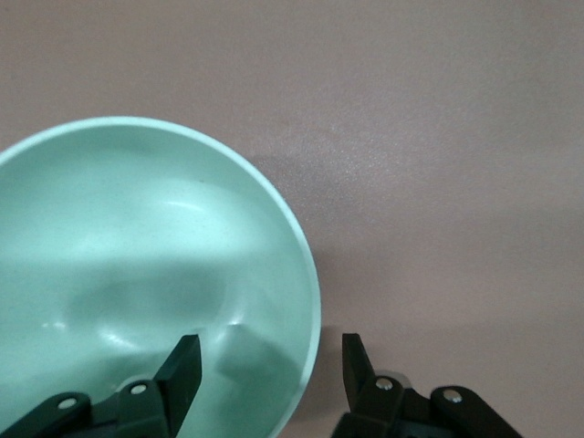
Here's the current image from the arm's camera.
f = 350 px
Query: to reach the green bowl at (144, 237) do the jaws go right?
Options: Yes | No
Result: No
Query: Looking at this photo, what's the depth of the green bowl at (144, 237)?
Options: 7.5 centimetres | 15.7 centimetres
Result: 15.7 centimetres
Query: in gripper frame, up/down to the green bowl at (144, 237)?
Options: down 5.2 centimetres | up 5.2 centimetres
Result: up 5.2 centimetres
